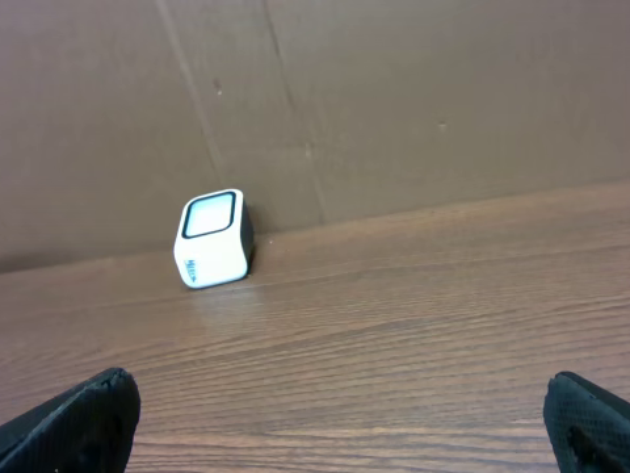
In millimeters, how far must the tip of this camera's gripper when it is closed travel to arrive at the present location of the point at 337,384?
268

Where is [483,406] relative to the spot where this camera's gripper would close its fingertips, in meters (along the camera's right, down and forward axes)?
(0.112, 0.084, 0.194)

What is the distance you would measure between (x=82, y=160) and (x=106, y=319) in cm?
29.2

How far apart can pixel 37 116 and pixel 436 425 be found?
28.42 inches

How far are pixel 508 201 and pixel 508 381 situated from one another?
0.320 metres

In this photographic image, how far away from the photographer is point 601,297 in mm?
350

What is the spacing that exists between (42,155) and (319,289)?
538mm

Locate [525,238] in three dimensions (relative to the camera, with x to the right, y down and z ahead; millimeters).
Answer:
(239, 2, 466)

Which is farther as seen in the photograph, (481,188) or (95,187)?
(95,187)

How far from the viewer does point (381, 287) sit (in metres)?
0.458

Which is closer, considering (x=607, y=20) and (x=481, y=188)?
(x=607, y=20)

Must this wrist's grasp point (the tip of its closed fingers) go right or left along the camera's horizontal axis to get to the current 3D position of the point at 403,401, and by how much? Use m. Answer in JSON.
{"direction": "right", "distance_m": 0.060}

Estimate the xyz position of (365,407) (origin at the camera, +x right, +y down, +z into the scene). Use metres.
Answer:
(0.039, 0.129, 0.319)

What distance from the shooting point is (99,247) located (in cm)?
78.5

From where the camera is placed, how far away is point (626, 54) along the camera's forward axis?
1.530ft

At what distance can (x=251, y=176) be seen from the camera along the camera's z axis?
64.9 cm

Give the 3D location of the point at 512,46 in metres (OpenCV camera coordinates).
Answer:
(0.237, -0.227, 0.490)

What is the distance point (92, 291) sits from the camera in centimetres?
65.5

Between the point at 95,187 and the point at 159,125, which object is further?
the point at 95,187

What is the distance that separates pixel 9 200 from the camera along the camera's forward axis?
77.9 cm

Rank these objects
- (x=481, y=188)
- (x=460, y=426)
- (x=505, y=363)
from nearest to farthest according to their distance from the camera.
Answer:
(x=460, y=426)
(x=505, y=363)
(x=481, y=188)

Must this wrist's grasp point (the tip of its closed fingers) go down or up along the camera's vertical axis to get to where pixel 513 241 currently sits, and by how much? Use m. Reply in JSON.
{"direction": "up", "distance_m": 0.029}

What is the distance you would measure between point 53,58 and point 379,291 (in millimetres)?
574

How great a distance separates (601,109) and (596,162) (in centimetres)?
6.8

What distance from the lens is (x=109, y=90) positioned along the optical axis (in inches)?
25.04

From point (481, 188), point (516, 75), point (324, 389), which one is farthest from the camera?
point (481, 188)

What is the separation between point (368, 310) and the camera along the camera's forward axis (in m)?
0.428
